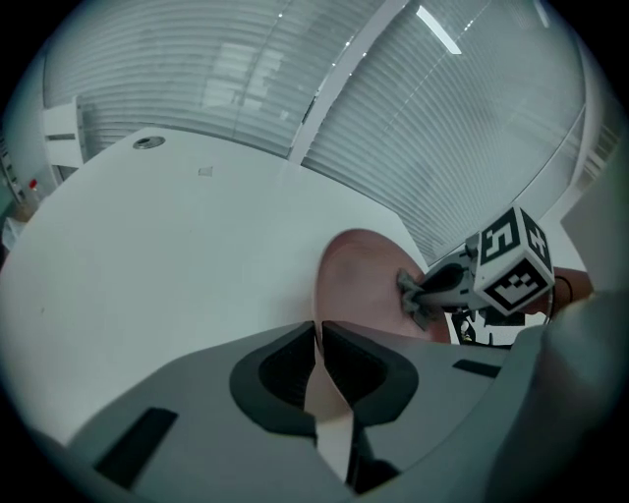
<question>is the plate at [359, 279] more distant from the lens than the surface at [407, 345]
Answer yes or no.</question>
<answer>Yes.</answer>
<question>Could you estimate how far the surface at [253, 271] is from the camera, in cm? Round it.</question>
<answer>14 centimeters.</answer>
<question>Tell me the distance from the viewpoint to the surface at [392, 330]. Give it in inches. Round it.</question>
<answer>7 inches.</answer>
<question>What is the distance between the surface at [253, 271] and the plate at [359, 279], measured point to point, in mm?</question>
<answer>123 millimeters.</answer>
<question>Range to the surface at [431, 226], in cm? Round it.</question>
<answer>57 centimeters.</answer>
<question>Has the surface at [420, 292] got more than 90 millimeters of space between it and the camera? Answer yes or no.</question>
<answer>Yes.</answer>
